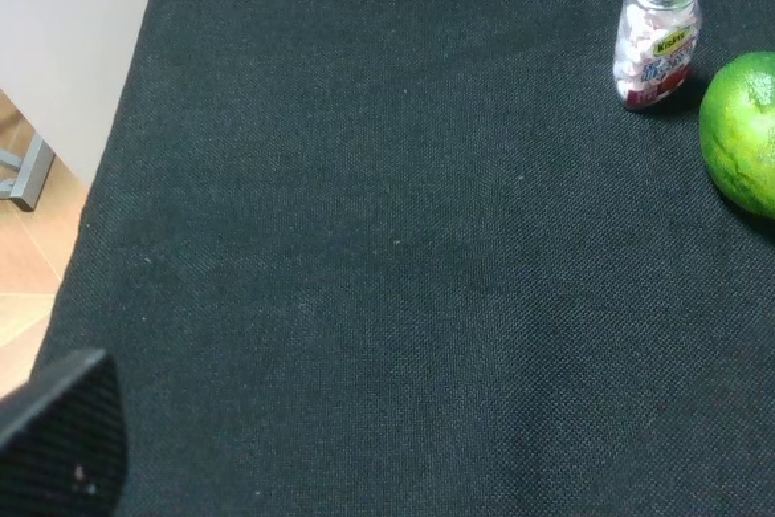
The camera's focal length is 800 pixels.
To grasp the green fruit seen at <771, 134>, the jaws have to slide right.
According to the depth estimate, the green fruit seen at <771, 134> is 35.3 centimeters from the camera.
